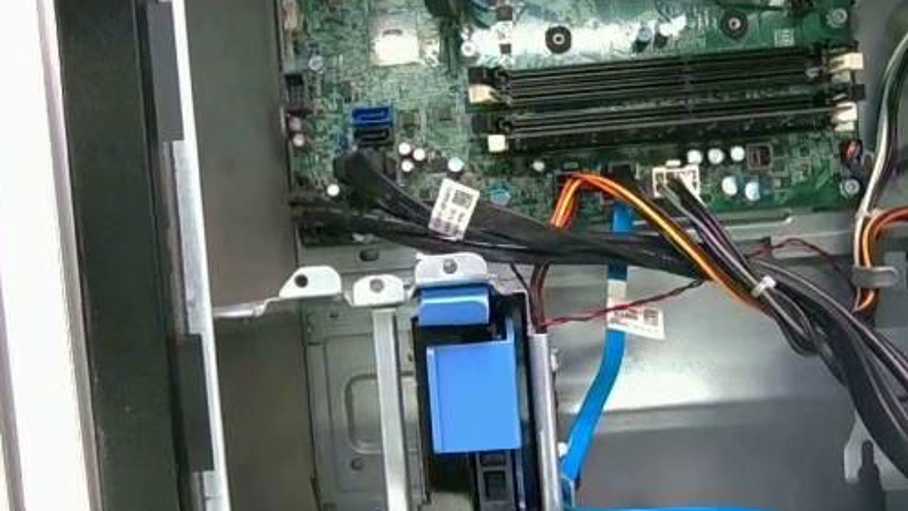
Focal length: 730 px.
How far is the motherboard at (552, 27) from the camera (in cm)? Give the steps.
Real size ≈ 24.4 cm
Edge pixels: (281, 27), (850, 27)
Size in pixels = 850 - 281 = 569 px
Distance = focal length × real size / size in pixels = 730 × 24.4 / 569 = 31.3 cm
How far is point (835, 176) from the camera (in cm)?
30.8
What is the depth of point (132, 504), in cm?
16.1
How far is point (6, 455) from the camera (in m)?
0.344
